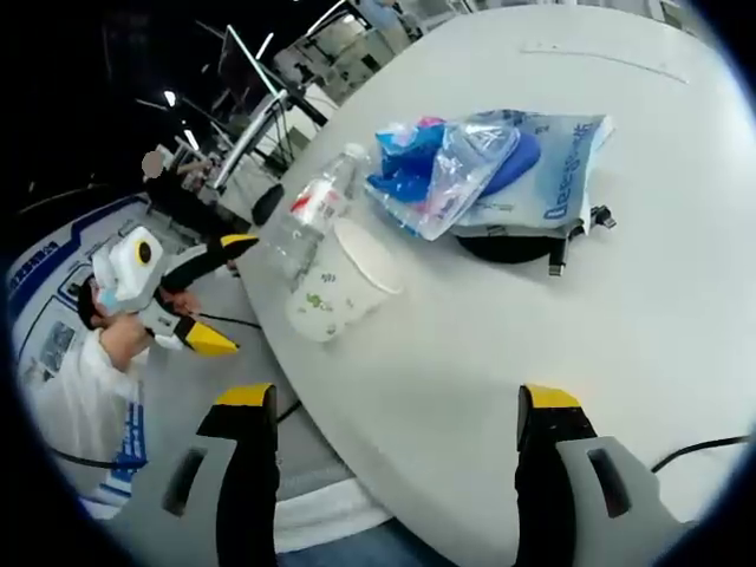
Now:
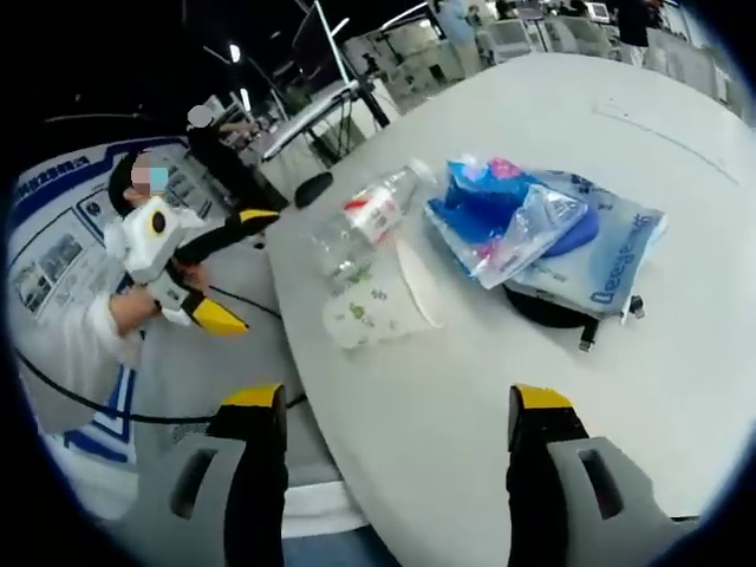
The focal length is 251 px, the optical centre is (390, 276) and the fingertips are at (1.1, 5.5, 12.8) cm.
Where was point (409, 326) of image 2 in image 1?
[367, 300]
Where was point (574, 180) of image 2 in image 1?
[506, 115]
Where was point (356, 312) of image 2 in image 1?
[313, 301]
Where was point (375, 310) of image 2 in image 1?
[330, 294]
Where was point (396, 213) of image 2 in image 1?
[341, 200]
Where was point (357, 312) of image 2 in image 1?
[314, 301]
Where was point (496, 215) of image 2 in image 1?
[427, 168]
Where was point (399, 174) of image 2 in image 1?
[338, 163]
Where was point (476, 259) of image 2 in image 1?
[417, 216]
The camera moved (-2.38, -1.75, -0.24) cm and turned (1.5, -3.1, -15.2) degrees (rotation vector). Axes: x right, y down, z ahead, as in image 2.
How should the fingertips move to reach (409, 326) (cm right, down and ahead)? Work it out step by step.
Same point in image 1: (367, 300)
Lens distortion: small
Corrected for the turn = (367, 300) rotated by (-1.5, 3.1, 15.2) degrees = (374, 301)
Shift in x = 374 - 409 = -35 px
Pixels from centre = 374 - 390 = -16 px
Depth = (focal length * move right - pixels from centre * move ahead) / shift = (251 * (-2.38) - (-16) * (-0.24)) / (-35) = (-597.38 - 3.84) / (-35) = -601.22 / (-35) = 17.2 cm
Right of the camera = (x - centre x) * depth / focal length = (409 - 390) * 17.2 / 251 = 1.3 cm
Down from the camera = (y - centre y) * depth / focal length = (326 - 276) * 17.2 / 251 = 3.4 cm
Offset = (right, down, depth) - fingertips = (1.3, 3.4, 17.2) - (1.1, 5.5, 12.8) = (0.2, -2.1, 4.4) cm
Between the fingers? no
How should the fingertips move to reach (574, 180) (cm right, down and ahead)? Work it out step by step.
Same point in image 1: (506, 115)
Lens distortion: too large to triangulate
Estimated depth ≈ 17.3 cm
Right of the camera ≈ 17.0 cm
Down from the camera ≈ -9.0 cm
Offset = (right, down, depth) - fingertips = (17.0, -9.0, 17.3) - (1.1, 5.5, 12.8) = (15.9, -14.5, 4.5) cm
Between the fingers? no
